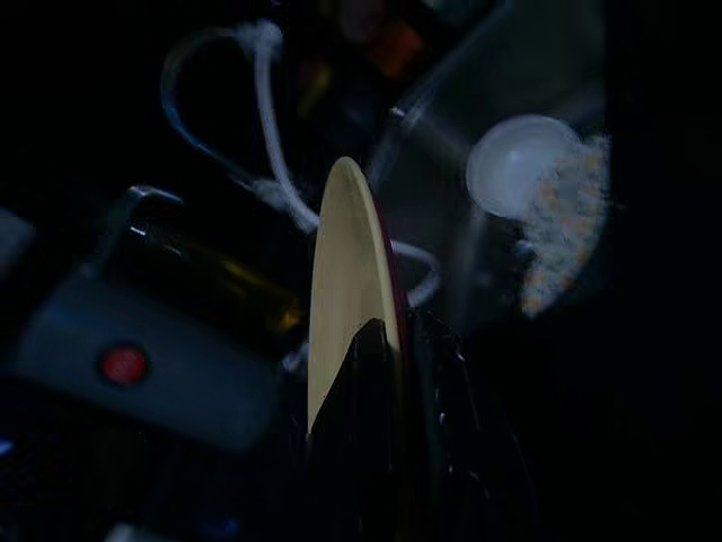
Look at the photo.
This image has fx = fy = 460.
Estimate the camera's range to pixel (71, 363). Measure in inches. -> about 16.2 inches
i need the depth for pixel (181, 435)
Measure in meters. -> about 0.479 meters
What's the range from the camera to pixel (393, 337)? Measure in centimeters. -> about 9.3 centimeters
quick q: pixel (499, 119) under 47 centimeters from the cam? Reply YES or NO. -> NO
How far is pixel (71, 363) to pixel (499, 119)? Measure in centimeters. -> about 62.9 centimeters
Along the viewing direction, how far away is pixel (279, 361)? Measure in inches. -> about 21.0 inches
